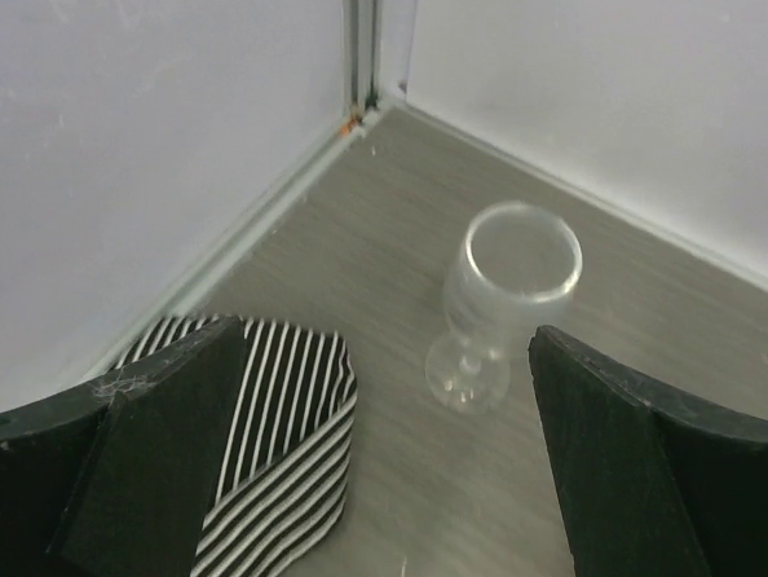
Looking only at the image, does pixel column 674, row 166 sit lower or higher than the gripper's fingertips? Higher.
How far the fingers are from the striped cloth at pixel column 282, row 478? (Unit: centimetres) Approx. 22.2 cm.
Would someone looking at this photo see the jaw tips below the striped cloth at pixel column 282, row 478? No.
